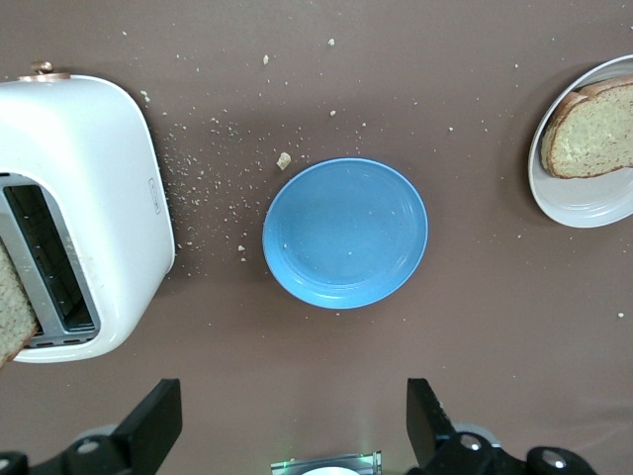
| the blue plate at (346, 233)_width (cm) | 19.8 |
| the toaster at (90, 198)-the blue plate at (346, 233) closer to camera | toaster |
